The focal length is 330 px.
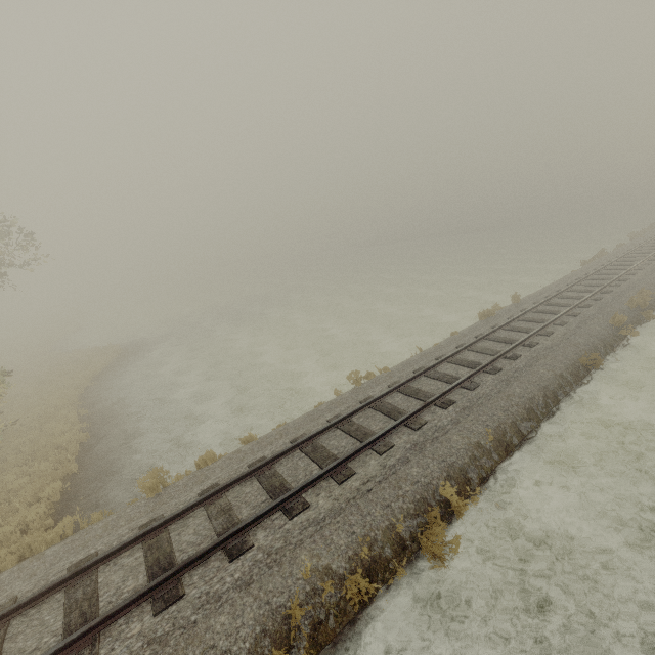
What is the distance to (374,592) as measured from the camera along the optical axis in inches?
245

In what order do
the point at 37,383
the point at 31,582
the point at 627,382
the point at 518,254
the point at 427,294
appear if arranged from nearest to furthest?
the point at 31,582
the point at 627,382
the point at 37,383
the point at 427,294
the point at 518,254

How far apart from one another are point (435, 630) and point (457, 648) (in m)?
0.40

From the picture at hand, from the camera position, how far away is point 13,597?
6.71m

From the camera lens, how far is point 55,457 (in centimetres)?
1242

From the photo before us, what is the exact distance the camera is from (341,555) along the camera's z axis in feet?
21.3

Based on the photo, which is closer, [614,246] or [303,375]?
[303,375]

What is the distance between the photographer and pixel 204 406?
50.4 feet

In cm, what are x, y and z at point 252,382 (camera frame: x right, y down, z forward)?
(-397, 289, 1728)

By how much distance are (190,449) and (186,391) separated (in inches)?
230

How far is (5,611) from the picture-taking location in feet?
20.3

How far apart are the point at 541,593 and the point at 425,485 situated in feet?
8.67

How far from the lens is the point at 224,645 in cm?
536

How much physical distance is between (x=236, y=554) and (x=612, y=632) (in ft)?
21.9

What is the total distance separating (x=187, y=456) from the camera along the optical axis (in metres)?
11.8

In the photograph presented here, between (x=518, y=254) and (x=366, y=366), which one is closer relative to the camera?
(x=366, y=366)

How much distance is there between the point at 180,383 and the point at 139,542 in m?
12.1

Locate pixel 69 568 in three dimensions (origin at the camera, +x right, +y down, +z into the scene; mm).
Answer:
(-5573, 5198, 7062)

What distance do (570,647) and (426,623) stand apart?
2.24 m

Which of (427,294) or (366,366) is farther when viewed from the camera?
(427,294)

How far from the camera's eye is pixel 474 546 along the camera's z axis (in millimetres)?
7117

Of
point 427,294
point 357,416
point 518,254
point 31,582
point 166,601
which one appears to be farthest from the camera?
point 518,254
